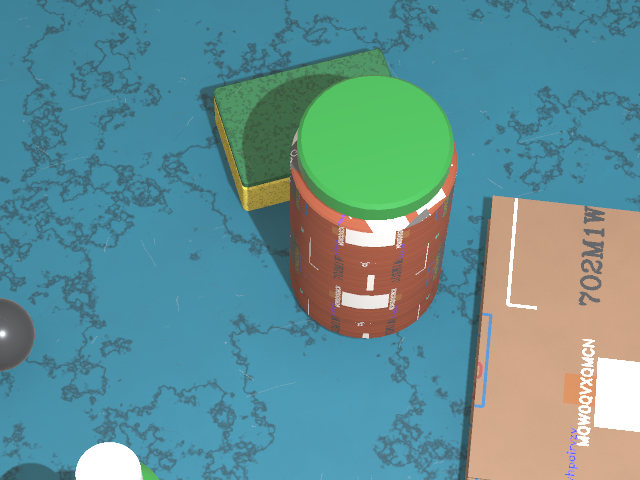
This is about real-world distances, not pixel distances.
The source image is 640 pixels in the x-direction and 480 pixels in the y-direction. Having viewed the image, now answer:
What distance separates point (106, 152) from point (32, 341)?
5.36 inches

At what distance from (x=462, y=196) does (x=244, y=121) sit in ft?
0.436

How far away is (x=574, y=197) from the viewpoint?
1111 millimetres

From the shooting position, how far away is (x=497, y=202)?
107.6 centimetres

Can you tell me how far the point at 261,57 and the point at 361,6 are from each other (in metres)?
0.071

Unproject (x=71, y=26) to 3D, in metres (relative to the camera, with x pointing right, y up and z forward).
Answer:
(-0.149, 0.128, 1.159)

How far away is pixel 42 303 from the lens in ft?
3.524

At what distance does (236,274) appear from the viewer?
1084 mm

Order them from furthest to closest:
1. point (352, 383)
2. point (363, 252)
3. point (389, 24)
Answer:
point (389, 24), point (352, 383), point (363, 252)

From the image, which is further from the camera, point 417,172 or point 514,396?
point 514,396

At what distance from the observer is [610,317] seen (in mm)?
1044

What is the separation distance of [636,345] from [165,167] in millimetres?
289

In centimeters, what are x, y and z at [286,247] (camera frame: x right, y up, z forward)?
(-1.9, -0.4, 109.3)

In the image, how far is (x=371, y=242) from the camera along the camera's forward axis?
3.148 feet

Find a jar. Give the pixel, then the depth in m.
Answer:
(370, 204), 0.935 m

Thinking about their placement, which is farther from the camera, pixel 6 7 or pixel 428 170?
pixel 6 7

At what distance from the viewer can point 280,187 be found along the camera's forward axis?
108.8 centimetres

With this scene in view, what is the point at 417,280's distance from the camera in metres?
1.017
